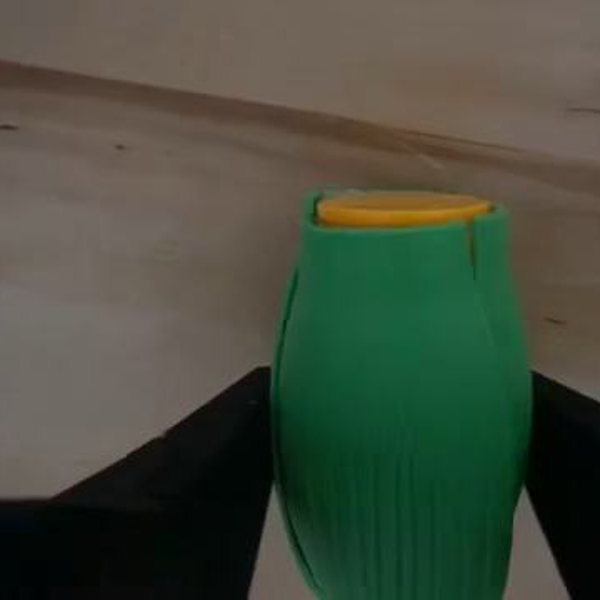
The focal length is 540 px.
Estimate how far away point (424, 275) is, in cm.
8.2
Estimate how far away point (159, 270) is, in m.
0.118
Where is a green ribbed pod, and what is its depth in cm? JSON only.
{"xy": [399, 384], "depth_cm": 8.2}
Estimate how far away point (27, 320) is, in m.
0.122
